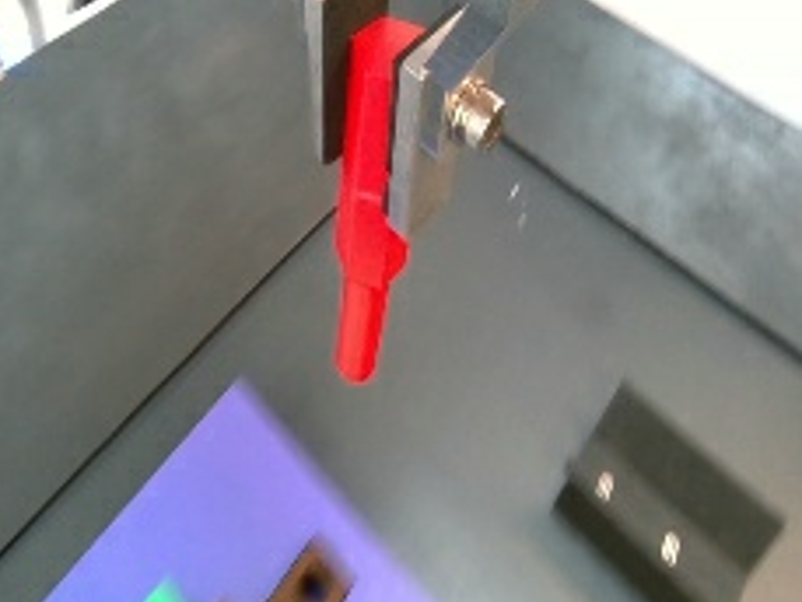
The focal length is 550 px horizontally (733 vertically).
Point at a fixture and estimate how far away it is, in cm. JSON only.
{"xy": [667, 512], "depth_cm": 39.7}
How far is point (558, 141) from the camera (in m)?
0.556
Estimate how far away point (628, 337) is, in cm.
47.5
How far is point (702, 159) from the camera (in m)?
0.493
